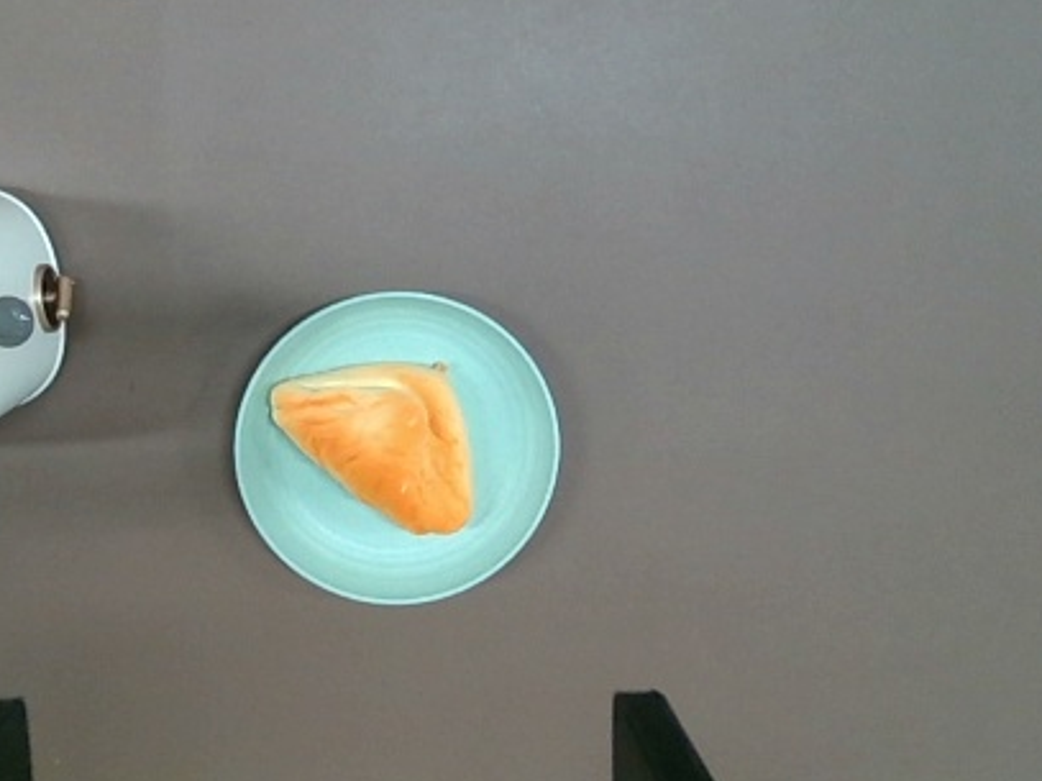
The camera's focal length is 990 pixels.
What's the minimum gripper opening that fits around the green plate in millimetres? Around 200 millimeters.
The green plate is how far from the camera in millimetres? Around 628 millimeters.
